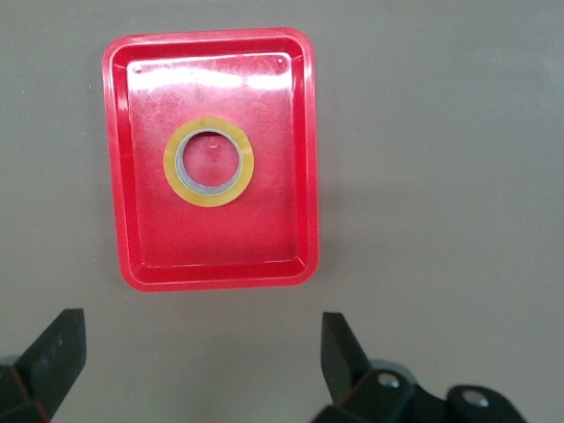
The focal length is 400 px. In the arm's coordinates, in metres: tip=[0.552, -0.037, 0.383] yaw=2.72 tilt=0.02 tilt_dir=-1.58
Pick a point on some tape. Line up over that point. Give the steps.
Tape: at (202, 194)
Spot straight below the gripper: (224, 197)
Gap right in the picture ≈ -0.028 m
Gap up in the picture ≈ 0.003 m
Picture right, in the arm's axes = (cos(yaw), sin(yaw)) = (cos(2.72), sin(2.72)) = (-0.912, 0.409)
Picture up, in the arm's axes = (-sin(yaw), cos(yaw)) = (-0.409, -0.912)
Move = gap right * picture right + gap up * picture up = -0.028 * (-0.912, 0.409) + 0.003 * (-0.409, -0.912) = (0.024, -0.014) m
Target = tip + move = (0.552, -0.037) + (0.024, -0.014) = (0.576, -0.051) m
Length of the move = sqrt(0.024^2 + (-0.014)^2) = 0.028 m
Lined up before moving (within 0.02 m)? 0.028 >= 0.02, so no
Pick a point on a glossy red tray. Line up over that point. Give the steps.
Glossy red tray: at (174, 85)
Spot straight below the gripper: (224, 197)
Gap right in the picture ≈ -0.065 m
Gap up in the picture ≈ 0.143 m
Picture right, in the arm's axes = (cos(yaw), sin(yaw)) = (cos(2.72), sin(2.72)) = (-0.912, 0.409)
Picture up, in the arm's axes = (-sin(yaw), cos(yaw)) = (-0.409, -0.912)
Move = gap right * picture right + gap up * picture up = -0.065 * (-0.912, 0.409) + 0.143 * (-0.409, -0.912) = (0.001, -0.157) m
Target = tip + move = (0.552, -0.037) + (0.001, -0.157) = (0.553, -0.194) m
Length of the move = sqrt(0.001^2 + (-0.157)^2) = 0.157 m
Lined up before moving (within 0.02 m)? 0.157 >= 0.02, so no
